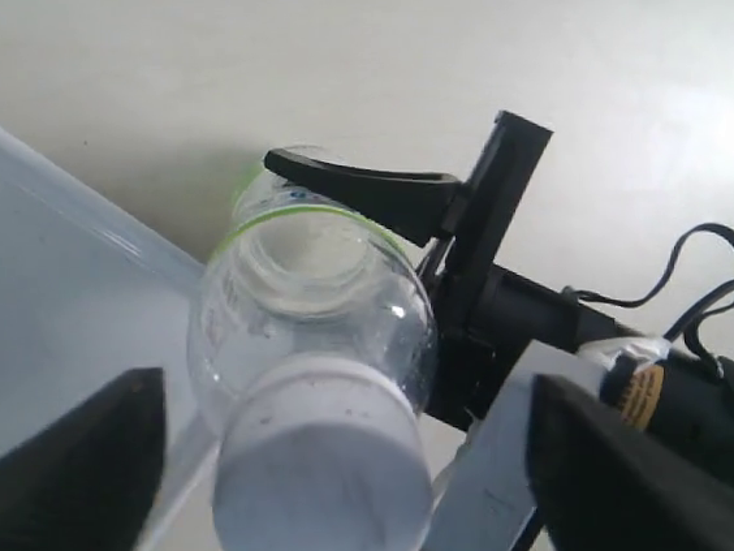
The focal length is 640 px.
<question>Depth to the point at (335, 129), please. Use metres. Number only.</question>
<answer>0.338</answer>
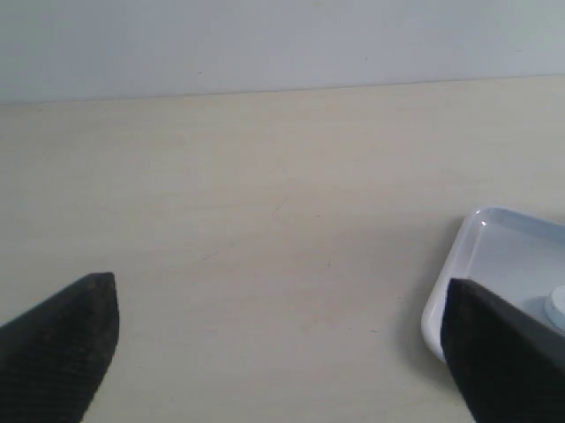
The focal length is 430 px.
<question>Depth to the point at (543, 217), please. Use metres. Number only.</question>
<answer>0.406</answer>
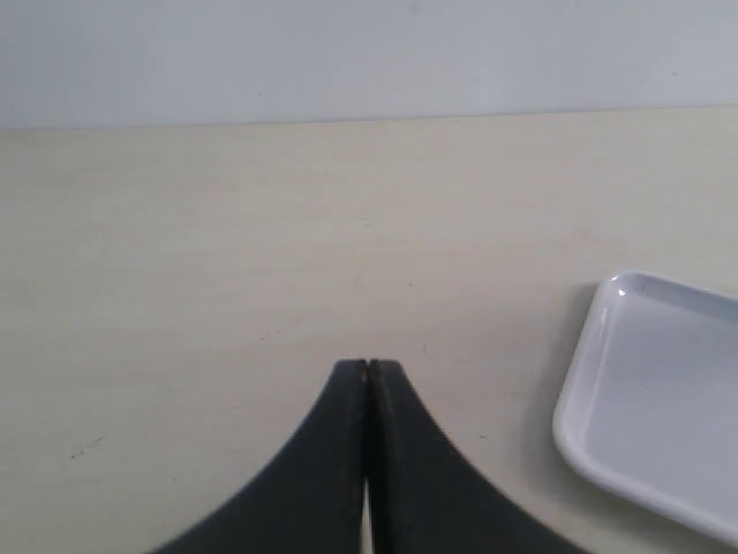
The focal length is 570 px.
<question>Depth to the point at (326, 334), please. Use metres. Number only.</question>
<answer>0.378</answer>
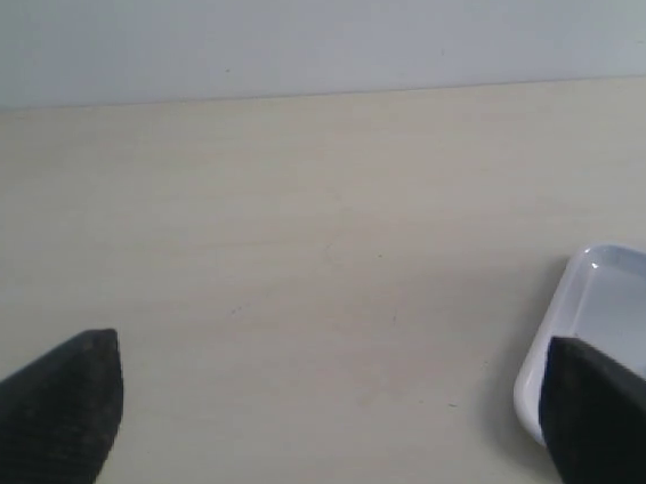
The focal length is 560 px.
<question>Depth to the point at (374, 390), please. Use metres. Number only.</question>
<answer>0.324</answer>
